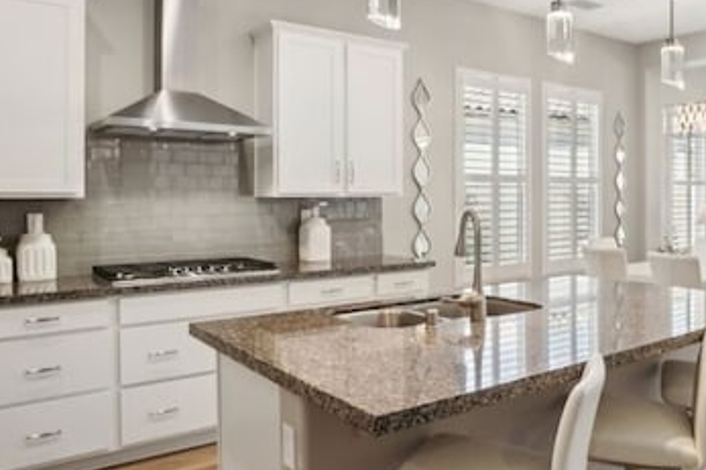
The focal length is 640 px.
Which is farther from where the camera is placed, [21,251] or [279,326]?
[21,251]

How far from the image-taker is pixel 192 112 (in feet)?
12.0

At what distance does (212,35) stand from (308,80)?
25.8 inches

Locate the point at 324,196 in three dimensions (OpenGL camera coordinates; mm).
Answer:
(-166, 265, -4289)

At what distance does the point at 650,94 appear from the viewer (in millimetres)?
6494

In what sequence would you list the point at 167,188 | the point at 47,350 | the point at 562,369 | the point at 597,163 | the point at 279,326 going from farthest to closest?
1. the point at 597,163
2. the point at 167,188
3. the point at 47,350
4. the point at 279,326
5. the point at 562,369

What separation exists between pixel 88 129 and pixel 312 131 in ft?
4.12

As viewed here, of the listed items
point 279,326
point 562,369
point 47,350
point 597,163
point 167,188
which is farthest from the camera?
point 597,163

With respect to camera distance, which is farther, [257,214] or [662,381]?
[257,214]

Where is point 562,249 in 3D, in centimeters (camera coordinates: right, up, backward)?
(201, -13, -592)

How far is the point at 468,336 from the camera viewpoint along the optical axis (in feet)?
6.47

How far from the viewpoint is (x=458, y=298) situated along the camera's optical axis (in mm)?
2507

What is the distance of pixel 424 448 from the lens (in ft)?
5.99

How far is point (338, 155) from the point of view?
167 inches

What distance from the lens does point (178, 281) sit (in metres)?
3.52

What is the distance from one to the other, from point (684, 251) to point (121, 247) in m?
4.88

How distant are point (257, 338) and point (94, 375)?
1.67 metres

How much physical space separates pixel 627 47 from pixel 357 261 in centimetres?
415

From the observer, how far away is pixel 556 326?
81.2 inches

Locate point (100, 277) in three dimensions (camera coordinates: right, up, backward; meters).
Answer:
(-1.28, -0.21, -3.61)

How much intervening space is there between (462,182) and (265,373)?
3716 millimetres

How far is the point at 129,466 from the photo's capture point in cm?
358
